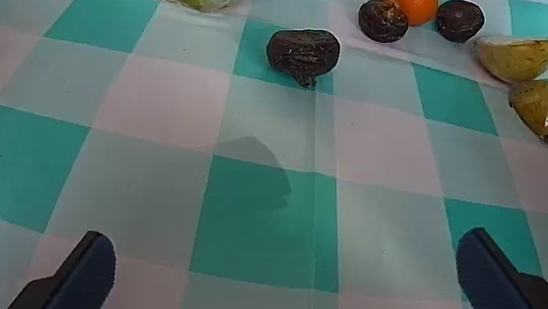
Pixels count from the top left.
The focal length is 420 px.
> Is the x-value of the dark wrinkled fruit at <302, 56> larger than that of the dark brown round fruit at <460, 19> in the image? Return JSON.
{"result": "no"}
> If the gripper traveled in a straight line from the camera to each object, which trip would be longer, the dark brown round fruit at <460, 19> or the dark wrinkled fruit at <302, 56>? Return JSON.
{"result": "the dark brown round fruit"}
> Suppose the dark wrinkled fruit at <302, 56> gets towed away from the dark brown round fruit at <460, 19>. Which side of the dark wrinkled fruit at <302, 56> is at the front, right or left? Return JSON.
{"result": "left"}
